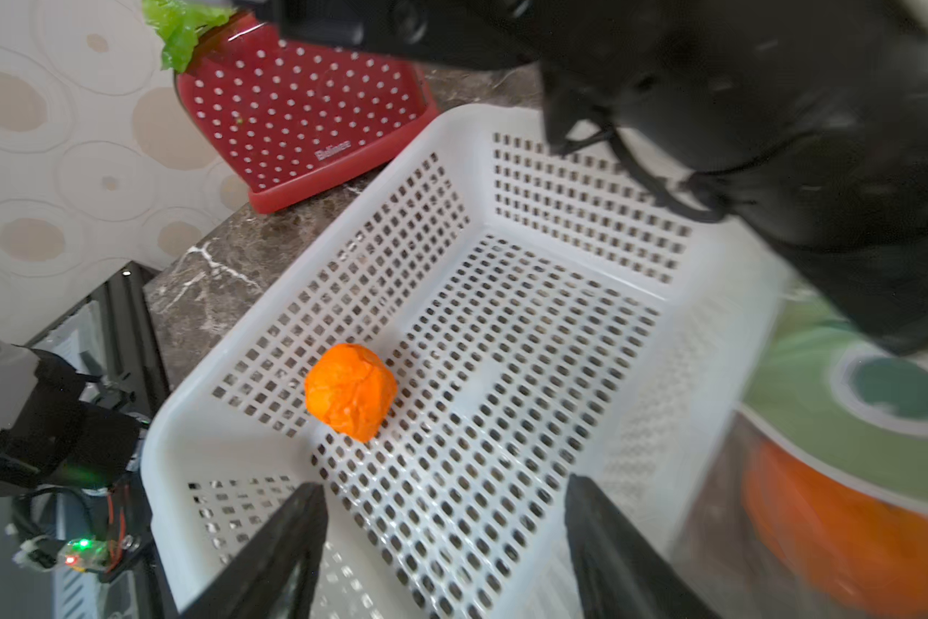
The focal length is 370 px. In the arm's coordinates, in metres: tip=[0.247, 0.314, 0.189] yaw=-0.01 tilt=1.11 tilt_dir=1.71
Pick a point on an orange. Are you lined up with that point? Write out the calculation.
Orange: at (350, 383)
Where the gripper would land if it went straight down: (526, 543)
Error right in the image: about -0.107 m
Error up in the image: about 0.087 m
Image right, in the arm's axes = (cos(yaw), sin(yaw)) = (cos(-0.01), sin(-0.01)) = (1.000, -0.010)
Image up, in the arm's axes = (-sin(yaw), cos(yaw)) = (0.010, 1.000)
Move = error right * image right + error up * image up = -0.107 * (1.000, -0.010) + 0.087 * (0.010, 1.000) = (-0.106, 0.088) m
Target = tip + move = (0.247, 0.314) + (-0.106, 0.088) = (0.141, 0.402) m
Distance to move = sqrt((-0.106)^2 + 0.088^2) = 0.138 m
Lined up (within 0.02 m)? 0.138 >= 0.02, so no
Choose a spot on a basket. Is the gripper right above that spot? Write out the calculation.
Basket: at (564, 317)
Where the gripper would land if it went straight down: (526, 543)
Error right in the image: about 0.050 m
Error up in the image: about 0.146 m
Image right, in the arm's axes = (cos(yaw), sin(yaw)) = (cos(-0.01), sin(-0.01)) = (1.000, -0.010)
Image up, in the arm's axes = (-sin(yaw), cos(yaw)) = (0.010, 1.000)
Move = error right * image right + error up * image up = 0.050 * (1.000, -0.010) + 0.146 * (0.010, 1.000) = (0.051, 0.145) m
Target = tip + move = (0.247, 0.314) + (0.051, 0.145) = (0.298, 0.459) m
Distance to move = sqrt(0.051^2 + 0.145^2) = 0.154 m
Lined up (within 0.02 m)? 0.154 >= 0.02, so no
